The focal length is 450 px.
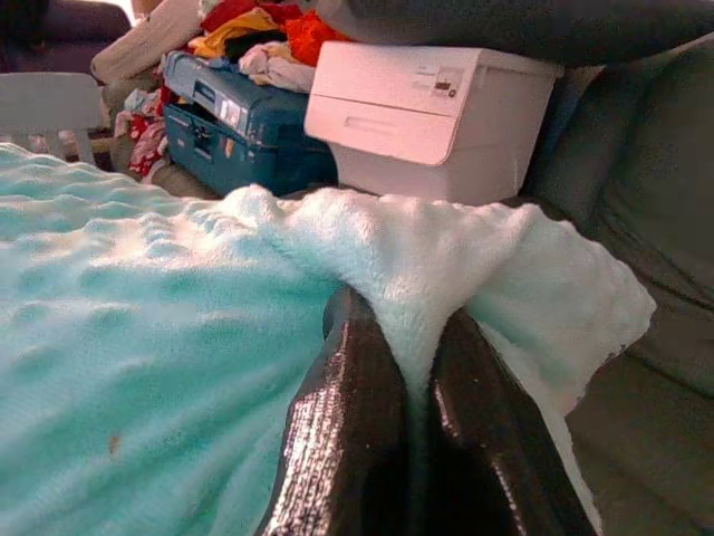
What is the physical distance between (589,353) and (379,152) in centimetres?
72.4

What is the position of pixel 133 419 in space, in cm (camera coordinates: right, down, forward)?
(-4.4, 3.0, 8.9)

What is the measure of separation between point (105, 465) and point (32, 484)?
0.039 feet

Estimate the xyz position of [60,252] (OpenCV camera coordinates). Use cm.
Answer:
(-8.5, -0.4, 13.0)

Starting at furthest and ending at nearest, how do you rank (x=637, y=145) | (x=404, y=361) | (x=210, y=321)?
(x=637, y=145), (x=210, y=321), (x=404, y=361)

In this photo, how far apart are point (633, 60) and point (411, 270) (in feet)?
3.220

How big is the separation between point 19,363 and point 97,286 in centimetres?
2.5

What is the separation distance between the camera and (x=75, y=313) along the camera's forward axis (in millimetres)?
104

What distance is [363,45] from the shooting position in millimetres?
844

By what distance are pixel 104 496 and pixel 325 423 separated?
5.1 centimetres

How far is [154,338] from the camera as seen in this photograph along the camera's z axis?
0.098 m

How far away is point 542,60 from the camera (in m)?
0.836

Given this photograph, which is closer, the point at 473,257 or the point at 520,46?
the point at 473,257

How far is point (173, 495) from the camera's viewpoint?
0.270 feet

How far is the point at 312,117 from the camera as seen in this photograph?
3.040 feet

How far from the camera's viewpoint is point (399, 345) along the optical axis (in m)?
0.070

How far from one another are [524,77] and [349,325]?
895mm

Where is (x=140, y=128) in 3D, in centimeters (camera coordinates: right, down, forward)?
(-71.8, -45.4, 149.0)

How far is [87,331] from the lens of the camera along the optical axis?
0.100m

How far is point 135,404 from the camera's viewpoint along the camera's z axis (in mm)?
90

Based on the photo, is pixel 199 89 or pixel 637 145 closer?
pixel 637 145

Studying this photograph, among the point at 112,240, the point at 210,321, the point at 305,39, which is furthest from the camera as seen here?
the point at 305,39
